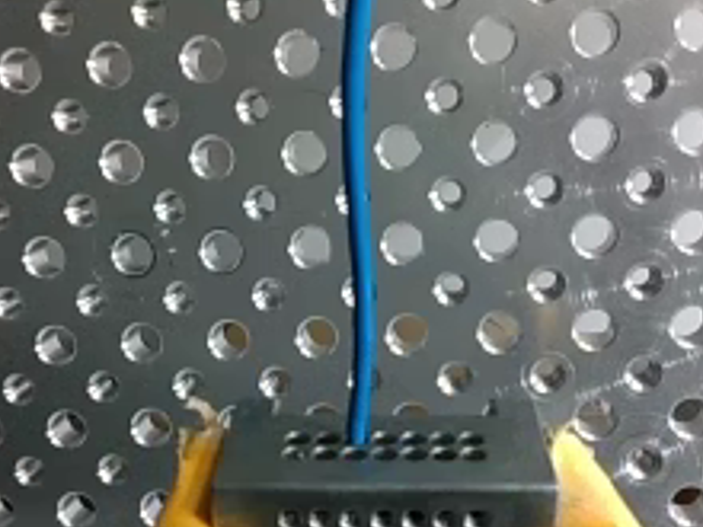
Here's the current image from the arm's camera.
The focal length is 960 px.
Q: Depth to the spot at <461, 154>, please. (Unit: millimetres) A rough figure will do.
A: 202 mm.
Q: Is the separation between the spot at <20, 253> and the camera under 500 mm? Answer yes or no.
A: Yes.
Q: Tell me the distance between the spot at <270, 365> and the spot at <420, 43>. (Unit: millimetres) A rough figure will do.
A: 76 mm.
